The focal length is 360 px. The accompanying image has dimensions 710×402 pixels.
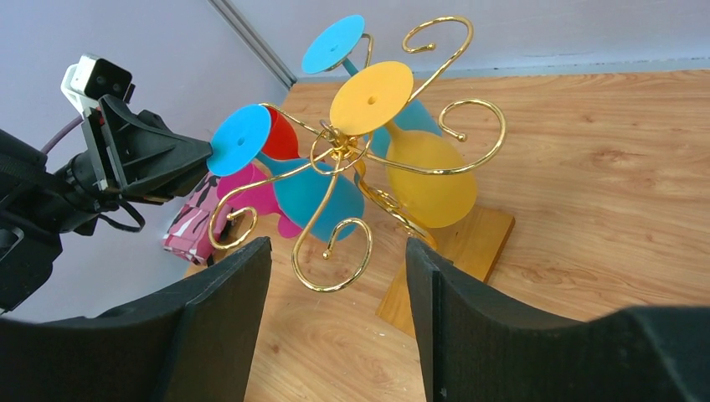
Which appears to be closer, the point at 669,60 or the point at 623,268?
the point at 623,268

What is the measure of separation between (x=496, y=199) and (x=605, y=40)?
0.29m

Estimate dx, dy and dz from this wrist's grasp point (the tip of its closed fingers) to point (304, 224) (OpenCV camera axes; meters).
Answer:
(-0.046, 0.008, 0.251)

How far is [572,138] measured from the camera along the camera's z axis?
527 mm

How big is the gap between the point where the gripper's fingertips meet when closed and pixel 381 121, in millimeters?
146

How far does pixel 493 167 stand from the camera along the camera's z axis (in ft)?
1.86

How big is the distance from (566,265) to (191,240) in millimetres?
690

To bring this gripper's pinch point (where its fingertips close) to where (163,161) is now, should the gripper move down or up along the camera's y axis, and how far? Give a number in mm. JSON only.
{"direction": "up", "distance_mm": 55}

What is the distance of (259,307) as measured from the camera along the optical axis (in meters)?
0.13

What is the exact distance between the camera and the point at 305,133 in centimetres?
84.9

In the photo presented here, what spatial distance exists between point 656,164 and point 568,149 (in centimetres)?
10.3

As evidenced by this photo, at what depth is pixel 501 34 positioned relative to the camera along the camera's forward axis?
609 mm

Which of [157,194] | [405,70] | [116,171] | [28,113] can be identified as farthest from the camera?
[28,113]

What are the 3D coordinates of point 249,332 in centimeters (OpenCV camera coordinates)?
(-3.3, 4.4, 11.7)

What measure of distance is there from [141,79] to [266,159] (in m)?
0.56

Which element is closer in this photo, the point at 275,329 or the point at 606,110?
the point at 606,110

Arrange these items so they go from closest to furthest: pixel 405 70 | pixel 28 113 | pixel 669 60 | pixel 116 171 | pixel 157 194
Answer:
pixel 405 70 < pixel 116 171 < pixel 157 194 < pixel 669 60 < pixel 28 113

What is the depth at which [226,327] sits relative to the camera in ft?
0.32

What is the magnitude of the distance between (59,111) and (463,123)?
729 millimetres

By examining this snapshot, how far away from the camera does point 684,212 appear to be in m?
0.42

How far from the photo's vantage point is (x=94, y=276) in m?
0.74

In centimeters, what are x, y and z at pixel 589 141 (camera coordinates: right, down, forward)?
(34.1, -8.3, 51.3)

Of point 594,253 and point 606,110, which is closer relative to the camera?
point 594,253

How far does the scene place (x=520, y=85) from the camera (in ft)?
2.02

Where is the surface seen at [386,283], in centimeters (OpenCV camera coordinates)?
(5.5, 13.3, 56.5)

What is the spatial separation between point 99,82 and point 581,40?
0.66m

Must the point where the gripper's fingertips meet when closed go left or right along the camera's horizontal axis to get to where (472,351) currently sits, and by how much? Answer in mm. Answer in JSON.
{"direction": "right", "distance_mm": 28}
